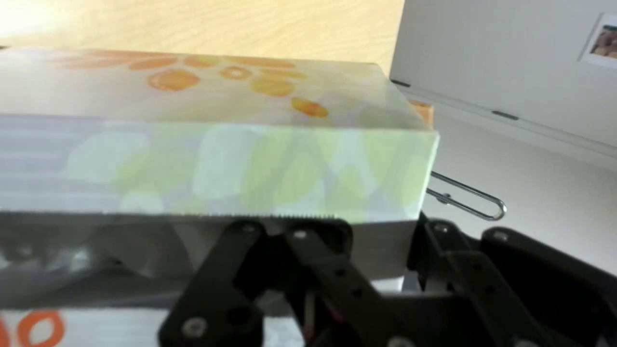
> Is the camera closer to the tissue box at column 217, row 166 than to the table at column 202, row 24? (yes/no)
yes
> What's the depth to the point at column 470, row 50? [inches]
The depth is 77.9 in.
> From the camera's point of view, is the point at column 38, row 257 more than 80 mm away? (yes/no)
yes
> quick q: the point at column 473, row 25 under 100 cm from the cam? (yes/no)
no
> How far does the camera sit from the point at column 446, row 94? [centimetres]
Close to 217.5 cm.
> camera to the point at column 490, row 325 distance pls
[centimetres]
It's roughly 7.6 cm from the lens.
